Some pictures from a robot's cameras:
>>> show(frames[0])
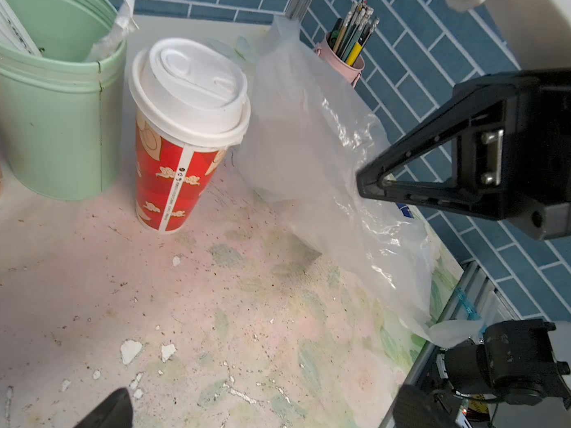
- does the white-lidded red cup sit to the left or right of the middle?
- Left.
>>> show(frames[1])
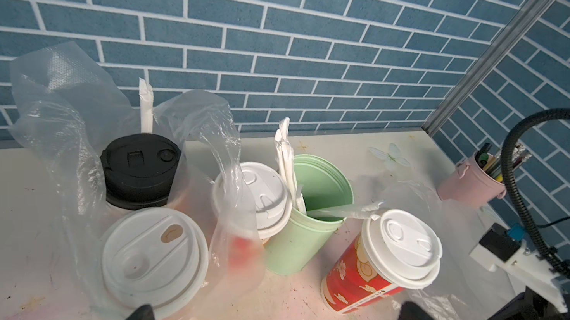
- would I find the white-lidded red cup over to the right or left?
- Right.
